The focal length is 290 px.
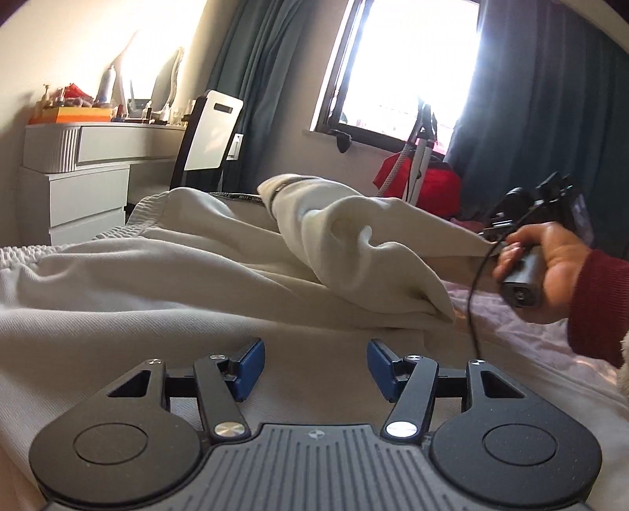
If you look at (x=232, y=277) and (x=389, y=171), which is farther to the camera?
(x=389, y=171)

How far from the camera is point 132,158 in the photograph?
880mm

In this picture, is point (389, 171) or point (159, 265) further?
point (389, 171)

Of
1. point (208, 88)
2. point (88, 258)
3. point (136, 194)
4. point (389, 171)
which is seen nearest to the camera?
point (88, 258)

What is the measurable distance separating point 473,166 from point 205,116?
1.349 metres

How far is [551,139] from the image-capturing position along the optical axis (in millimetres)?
1146

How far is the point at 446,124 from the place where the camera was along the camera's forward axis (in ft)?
4.864

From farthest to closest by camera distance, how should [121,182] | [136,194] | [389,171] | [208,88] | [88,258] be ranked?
1. [208,88]
2. [389,171]
3. [136,194]
4. [121,182]
5. [88,258]

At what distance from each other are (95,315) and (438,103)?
192.0cm

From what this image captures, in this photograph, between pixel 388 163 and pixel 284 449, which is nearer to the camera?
pixel 284 449

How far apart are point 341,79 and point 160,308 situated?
193.0 cm

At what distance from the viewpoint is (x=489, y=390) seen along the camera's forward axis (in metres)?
0.081

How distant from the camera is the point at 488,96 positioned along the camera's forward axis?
1200mm

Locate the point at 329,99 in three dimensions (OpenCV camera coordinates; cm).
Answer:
(7.7, -112.1, 163.4)

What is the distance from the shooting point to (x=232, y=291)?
194mm

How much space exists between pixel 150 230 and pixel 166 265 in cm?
13.4

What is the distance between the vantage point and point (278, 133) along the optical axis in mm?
1681

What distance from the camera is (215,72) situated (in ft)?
4.915

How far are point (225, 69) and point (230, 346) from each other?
1.978 m

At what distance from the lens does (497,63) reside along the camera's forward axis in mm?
1105

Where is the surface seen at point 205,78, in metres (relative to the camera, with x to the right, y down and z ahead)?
(-0.735, -1.283, 1.486)

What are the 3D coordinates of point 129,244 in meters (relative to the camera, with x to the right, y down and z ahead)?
(-0.144, -0.023, 0.190)

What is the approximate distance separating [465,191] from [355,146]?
68.2cm
